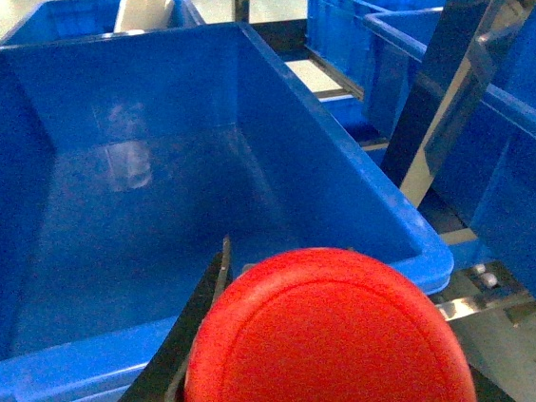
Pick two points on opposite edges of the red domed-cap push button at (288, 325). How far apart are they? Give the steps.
Real size ≈ 3.9 cm
Endpoints: (201, 325), (447, 325)
Size in the image = 447 − 201 = 246 px
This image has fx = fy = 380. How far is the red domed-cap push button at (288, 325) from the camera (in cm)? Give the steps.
Distance = focal length × real size / size in the image = 380 × 3.9 / 246 = 6.0 cm
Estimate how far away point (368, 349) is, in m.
0.059
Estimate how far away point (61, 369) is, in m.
0.171
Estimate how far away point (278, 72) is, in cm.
42.9
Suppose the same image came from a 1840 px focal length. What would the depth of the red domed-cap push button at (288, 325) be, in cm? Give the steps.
Distance = focal length × real size / size in the image = 1840 × 3.9 / 246 = 29.2 cm
